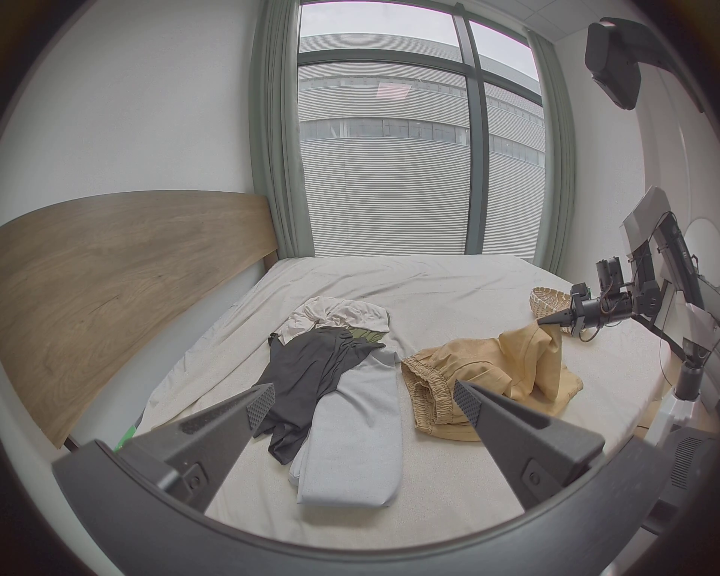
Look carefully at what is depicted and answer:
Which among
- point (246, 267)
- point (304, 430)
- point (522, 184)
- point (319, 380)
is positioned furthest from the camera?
point (522, 184)

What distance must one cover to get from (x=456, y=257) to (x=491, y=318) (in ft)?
2.826

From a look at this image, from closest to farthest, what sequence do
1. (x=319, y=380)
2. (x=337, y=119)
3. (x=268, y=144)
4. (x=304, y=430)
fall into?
(x=304, y=430), (x=319, y=380), (x=268, y=144), (x=337, y=119)

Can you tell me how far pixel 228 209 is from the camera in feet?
2.510

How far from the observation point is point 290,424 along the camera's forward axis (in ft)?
0.907

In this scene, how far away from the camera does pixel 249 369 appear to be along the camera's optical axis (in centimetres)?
42.3

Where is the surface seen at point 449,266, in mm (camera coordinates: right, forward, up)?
(555, 1143, 140)

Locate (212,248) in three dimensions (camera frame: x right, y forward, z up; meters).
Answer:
(-0.592, 0.656, 0.161)

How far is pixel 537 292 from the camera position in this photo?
0.630 m

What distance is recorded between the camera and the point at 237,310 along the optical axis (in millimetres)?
689

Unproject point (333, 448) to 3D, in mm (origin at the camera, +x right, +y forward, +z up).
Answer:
(-41, 248, -247)

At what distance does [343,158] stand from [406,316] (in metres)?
1.254

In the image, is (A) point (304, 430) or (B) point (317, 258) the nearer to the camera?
(A) point (304, 430)

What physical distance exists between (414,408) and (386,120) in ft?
5.600

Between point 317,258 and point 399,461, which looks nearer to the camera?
point 399,461

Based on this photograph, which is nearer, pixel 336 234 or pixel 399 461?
pixel 399 461

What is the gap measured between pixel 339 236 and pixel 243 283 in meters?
0.792

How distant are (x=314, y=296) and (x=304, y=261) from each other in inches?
21.84

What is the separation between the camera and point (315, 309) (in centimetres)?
59.0

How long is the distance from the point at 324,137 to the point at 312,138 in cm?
8.6

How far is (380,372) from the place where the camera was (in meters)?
0.419

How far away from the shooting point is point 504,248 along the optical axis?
4.938 feet

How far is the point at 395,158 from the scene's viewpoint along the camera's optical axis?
4.215 feet
